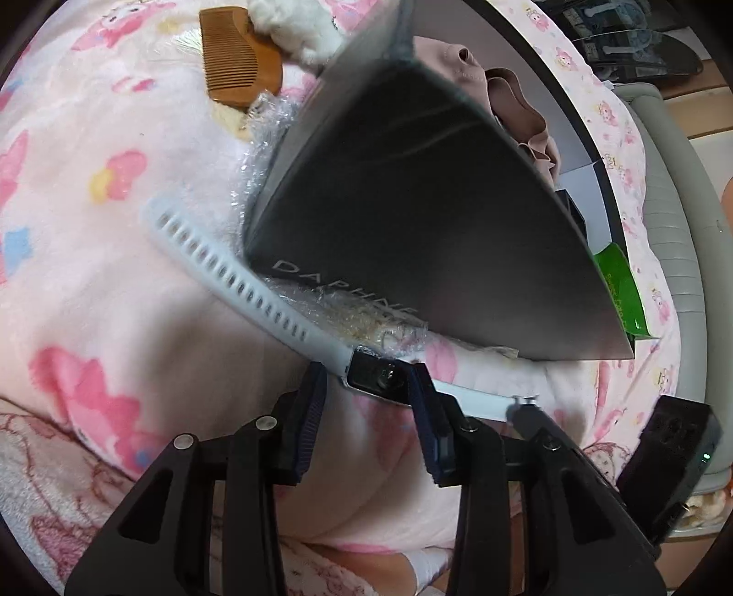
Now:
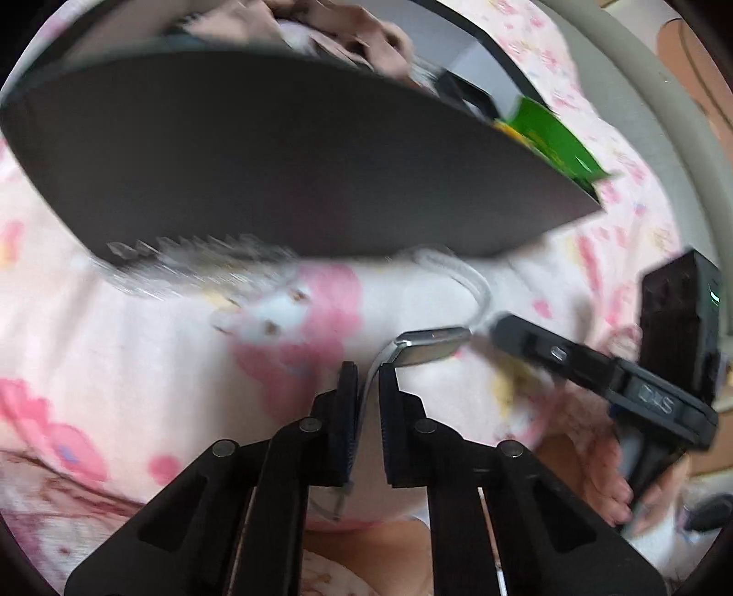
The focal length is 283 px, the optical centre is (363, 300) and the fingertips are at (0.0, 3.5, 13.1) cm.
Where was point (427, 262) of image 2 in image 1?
[499, 356]
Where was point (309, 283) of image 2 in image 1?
[424, 351]
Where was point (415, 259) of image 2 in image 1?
[493, 351]
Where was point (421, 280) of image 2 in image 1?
[492, 369]
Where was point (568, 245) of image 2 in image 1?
[593, 367]
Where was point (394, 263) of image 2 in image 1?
[479, 352]
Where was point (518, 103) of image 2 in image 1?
[607, 246]
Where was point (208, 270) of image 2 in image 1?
[354, 316]
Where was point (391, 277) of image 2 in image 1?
[475, 362]
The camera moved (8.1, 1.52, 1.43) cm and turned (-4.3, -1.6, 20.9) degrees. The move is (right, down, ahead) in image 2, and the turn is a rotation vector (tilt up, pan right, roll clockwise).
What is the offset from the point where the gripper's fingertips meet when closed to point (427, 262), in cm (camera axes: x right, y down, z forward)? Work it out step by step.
Match in image 1: (499, 356)
Lens distortion: too large to triangulate
Depth by eye: about 17.7 cm
Right of the camera: about 4.1 cm
Down from the camera: about -2.5 cm
From the fingertips = (right, down, depth) - fingertips = (4.1, -2.5, 17.7) - (0.0, 3.5, 13.1) = (4.1, -6.0, 4.6) cm
Would closing now pinch that exact spot? no
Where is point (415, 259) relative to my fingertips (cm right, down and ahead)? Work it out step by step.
Match in image 1: (493, 351)
Lens distortion: too large to triangulate
Depth by eye: about 17.6 cm
Right of the camera = (x - centre x) * depth / focal length = (415 - 363) * 17.6 / 283 = 3.2 cm
Down from the camera = (y - centre y) * depth / focal length = (259 - 300) * 17.6 / 283 = -2.5 cm
From the fingertips = (right, down, depth) - fingertips = (3.2, -2.5, 17.6) - (0.0, 3.5, 13.1) = (3.2, -6.0, 4.5) cm
Would closing now pinch that exact spot? no
